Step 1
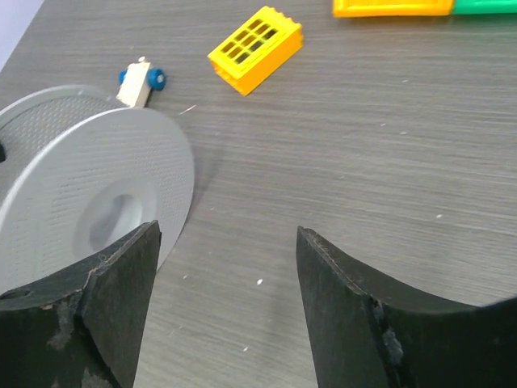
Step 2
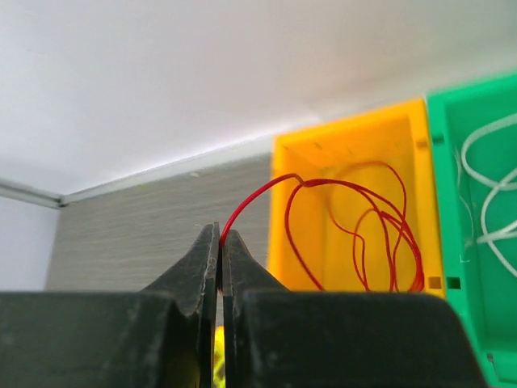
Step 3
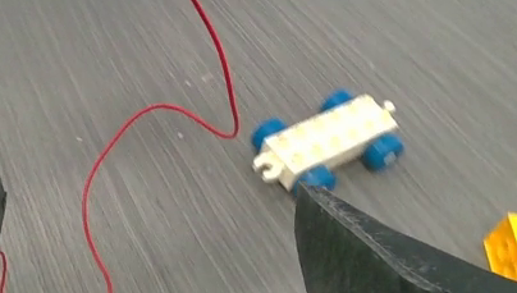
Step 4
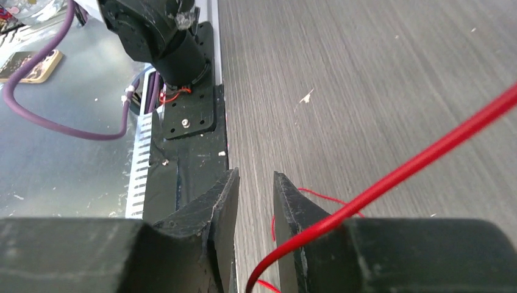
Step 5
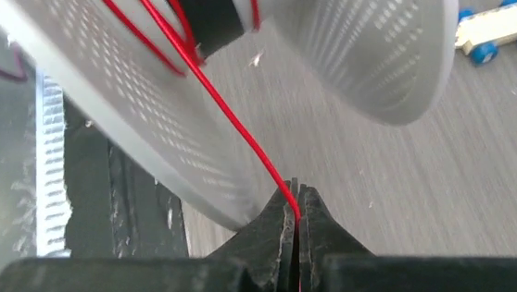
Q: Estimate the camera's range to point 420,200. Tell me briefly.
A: Point 420,200 appears at a camera distance of 369mm.
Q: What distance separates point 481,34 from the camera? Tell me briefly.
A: Point 481,34 has a depth from the camera of 404mm.
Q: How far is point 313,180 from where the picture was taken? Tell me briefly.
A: The depth of point 313,180 is 385mm.
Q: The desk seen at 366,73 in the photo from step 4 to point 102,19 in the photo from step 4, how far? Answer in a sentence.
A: The Euclidean distance from the desk seen at 366,73 in the photo from step 4 to point 102,19 in the photo from step 4 measures 282mm.
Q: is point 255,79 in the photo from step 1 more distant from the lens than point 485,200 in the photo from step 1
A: yes
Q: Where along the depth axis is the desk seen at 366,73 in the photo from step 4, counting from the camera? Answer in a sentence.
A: The camera sees the desk seen at 366,73 in the photo from step 4 at a depth of 292mm.
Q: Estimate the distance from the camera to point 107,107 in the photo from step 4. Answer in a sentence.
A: Relative to the camera, point 107,107 in the photo from step 4 sits at a depth of 394mm.
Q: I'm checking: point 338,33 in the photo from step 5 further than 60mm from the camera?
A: yes
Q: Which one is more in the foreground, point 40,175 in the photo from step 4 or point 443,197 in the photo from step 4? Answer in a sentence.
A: Looking at point 40,175 in the photo from step 4 and point 443,197 in the photo from step 4, what sits nearer the lens is point 443,197 in the photo from step 4.
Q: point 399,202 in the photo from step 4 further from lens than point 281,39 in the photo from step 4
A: no
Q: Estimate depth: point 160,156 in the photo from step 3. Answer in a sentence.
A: Along the camera's viewing axis, point 160,156 in the photo from step 3 is 385mm out.
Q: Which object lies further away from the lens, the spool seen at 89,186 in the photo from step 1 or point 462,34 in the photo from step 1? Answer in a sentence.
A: Of the spool seen at 89,186 in the photo from step 1 and point 462,34 in the photo from step 1, the more distant from the viewpoint is point 462,34 in the photo from step 1.
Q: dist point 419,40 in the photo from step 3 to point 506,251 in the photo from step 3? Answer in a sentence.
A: The Euclidean distance from point 419,40 in the photo from step 3 to point 506,251 in the photo from step 3 measures 228mm.
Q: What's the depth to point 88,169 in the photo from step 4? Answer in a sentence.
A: The depth at point 88,169 in the photo from step 4 is 347mm.
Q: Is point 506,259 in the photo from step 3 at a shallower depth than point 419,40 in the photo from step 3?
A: yes
